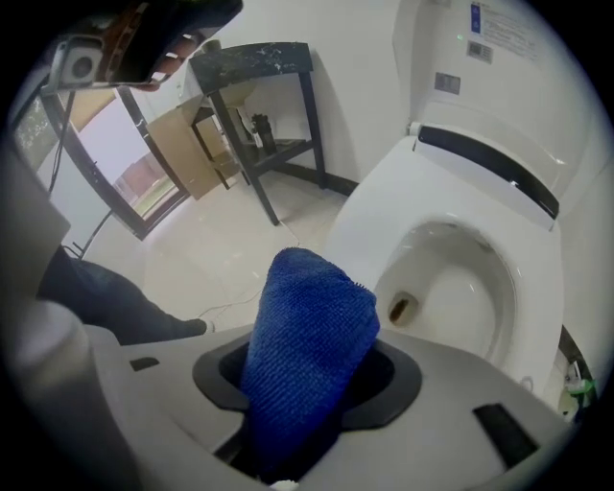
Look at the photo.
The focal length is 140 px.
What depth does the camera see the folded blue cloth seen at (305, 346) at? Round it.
around 6 cm
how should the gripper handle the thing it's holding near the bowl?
grip firmly, don't drop it in
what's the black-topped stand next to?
the white wall
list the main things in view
blue cloth, toilet, black-topped stand, glass door, person's leg, hand with a device
